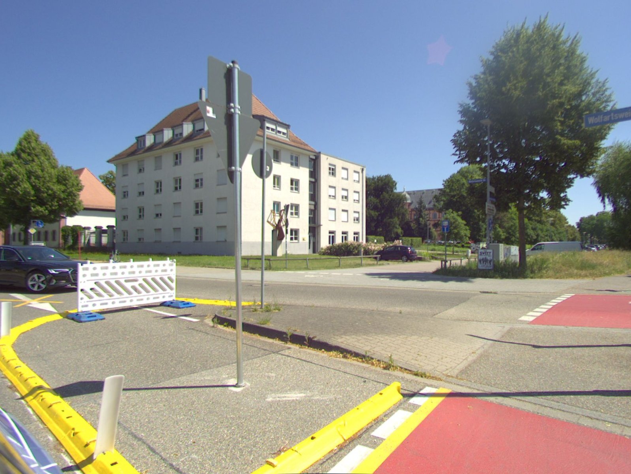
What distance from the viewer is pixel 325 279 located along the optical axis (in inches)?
653

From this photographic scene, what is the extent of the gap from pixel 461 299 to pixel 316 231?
123 ft

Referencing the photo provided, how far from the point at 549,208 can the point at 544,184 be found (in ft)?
5.39

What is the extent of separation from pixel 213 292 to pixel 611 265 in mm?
20823

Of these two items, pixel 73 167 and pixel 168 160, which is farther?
pixel 168 160

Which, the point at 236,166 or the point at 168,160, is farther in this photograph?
the point at 168,160

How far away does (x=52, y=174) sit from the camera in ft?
112

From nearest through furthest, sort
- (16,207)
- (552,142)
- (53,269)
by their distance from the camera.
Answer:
(53,269) → (552,142) → (16,207)

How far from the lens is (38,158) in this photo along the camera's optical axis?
35112 millimetres

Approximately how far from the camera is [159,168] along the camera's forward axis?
4557cm

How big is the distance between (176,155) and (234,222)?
1250 centimetres

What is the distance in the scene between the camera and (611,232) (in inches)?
1492

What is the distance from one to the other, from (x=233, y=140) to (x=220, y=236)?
119 ft

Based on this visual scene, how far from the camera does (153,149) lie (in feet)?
146

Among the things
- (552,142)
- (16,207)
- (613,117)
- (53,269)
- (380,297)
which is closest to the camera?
(613,117)

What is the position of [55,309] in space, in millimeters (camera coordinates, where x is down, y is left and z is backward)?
(1601, 5905, -9163)

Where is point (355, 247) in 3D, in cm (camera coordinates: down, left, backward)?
(99, -414, -3991)

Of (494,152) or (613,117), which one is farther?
(494,152)

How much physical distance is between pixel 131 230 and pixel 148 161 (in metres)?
8.65

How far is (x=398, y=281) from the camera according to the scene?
15.5 metres

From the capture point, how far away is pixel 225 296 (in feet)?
36.6

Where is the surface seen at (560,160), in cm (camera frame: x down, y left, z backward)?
(-349, -1155, -1814)

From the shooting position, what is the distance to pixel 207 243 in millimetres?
39825
